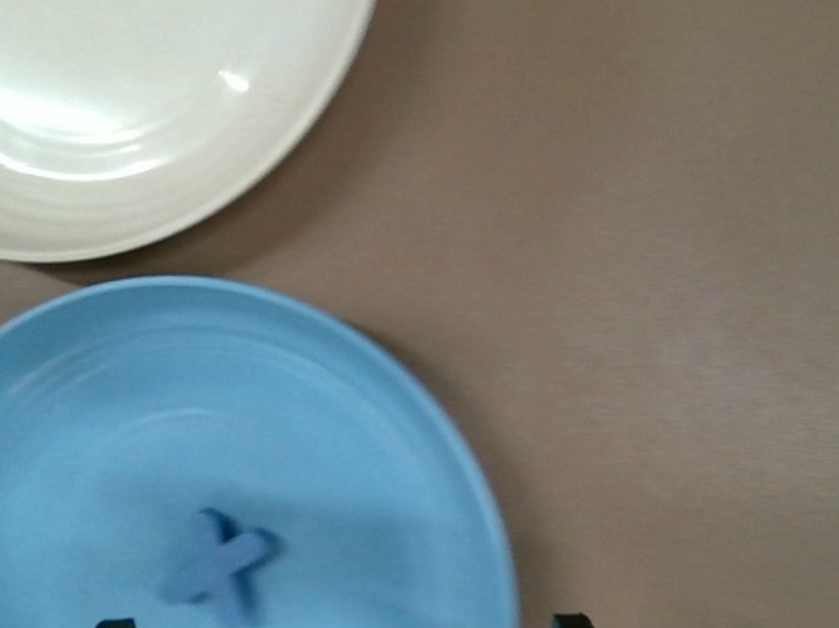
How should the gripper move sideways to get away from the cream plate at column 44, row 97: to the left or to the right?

right

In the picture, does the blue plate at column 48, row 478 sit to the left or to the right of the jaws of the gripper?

left

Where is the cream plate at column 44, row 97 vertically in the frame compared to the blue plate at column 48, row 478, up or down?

up

